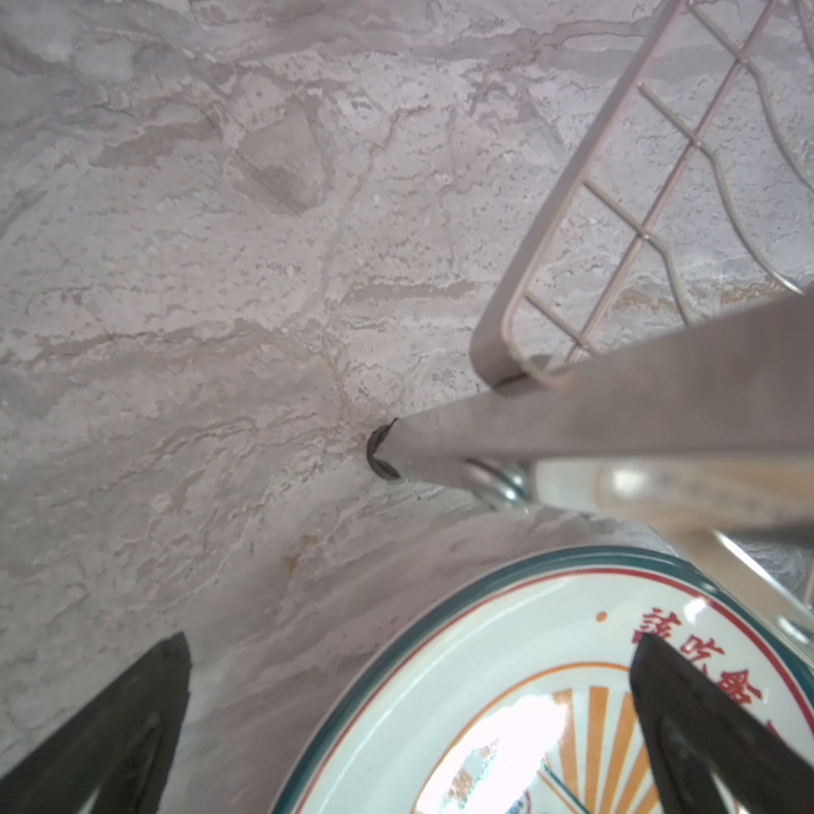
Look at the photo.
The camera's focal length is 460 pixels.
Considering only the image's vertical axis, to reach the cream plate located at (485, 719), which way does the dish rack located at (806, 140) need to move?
Down
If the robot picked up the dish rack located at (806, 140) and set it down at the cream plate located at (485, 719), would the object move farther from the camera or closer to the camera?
Closer
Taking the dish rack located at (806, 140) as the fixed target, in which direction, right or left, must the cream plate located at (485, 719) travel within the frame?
Right
